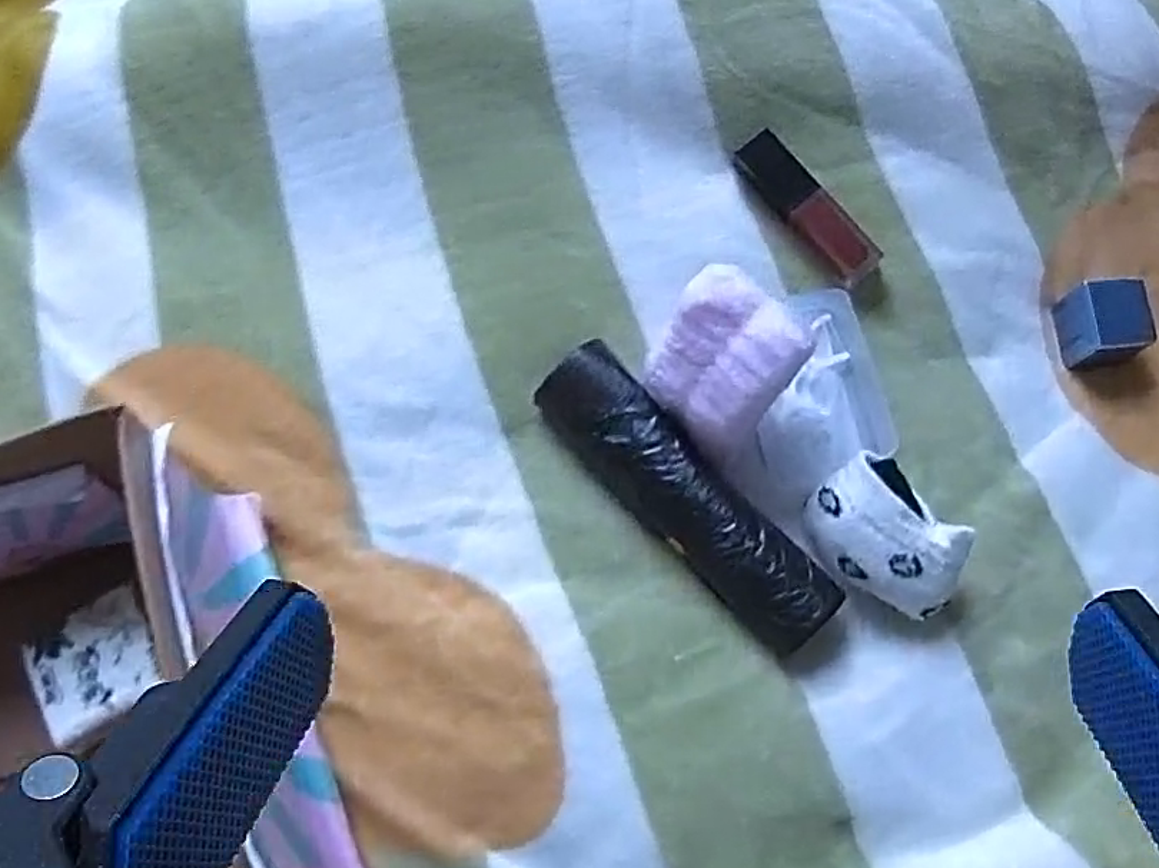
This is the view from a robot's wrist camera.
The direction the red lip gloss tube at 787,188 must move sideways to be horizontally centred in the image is left.
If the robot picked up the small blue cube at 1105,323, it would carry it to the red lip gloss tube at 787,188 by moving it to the left in the frame.
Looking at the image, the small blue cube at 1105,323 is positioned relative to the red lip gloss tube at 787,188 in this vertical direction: down.
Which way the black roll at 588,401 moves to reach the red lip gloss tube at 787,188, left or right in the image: right.
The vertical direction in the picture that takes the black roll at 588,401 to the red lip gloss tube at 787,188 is up.
